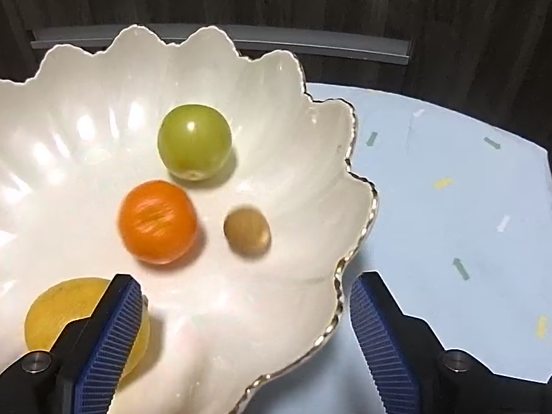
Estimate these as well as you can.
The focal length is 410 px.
the small brown fruit at (247, 231) breadth = 2.5 centimetres.
the small brown fruit at (247, 231) range from camera = 22.7 centimetres.
